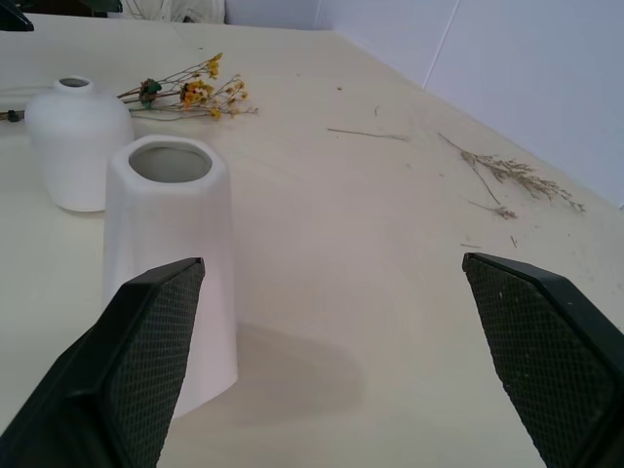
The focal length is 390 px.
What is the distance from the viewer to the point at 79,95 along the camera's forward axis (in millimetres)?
278

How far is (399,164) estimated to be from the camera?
48.6 centimetres

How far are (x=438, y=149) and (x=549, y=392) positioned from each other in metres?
0.517

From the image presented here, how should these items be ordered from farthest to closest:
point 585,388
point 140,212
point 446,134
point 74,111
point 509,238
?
1. point 446,134
2. point 509,238
3. point 74,111
4. point 140,212
5. point 585,388

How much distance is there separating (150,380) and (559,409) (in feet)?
0.239

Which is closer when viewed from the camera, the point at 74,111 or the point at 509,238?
the point at 74,111

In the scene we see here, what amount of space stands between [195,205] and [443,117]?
1.997ft

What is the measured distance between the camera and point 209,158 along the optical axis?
0.568 feet

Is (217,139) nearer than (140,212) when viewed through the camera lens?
No

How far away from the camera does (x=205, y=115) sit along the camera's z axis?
48.1 cm

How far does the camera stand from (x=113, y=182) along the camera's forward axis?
155mm

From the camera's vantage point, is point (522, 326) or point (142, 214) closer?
point (522, 326)

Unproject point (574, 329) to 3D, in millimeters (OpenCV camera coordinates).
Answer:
(45, 16, 64)

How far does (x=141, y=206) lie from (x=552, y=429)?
0.469ft

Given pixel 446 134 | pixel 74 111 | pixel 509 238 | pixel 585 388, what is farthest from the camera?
pixel 446 134

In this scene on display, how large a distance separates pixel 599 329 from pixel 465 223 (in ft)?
1.204

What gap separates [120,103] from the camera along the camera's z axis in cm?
30.4

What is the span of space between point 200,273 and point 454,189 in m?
0.418

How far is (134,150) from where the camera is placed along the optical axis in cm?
16.2

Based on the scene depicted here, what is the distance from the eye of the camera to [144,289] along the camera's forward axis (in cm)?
7.5

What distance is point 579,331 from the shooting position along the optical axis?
0.209 feet

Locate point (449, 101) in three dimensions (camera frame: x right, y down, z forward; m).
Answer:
(0.269, -0.246, 0.720)

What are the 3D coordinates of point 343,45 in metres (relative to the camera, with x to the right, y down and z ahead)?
(0.084, -0.427, 0.875)
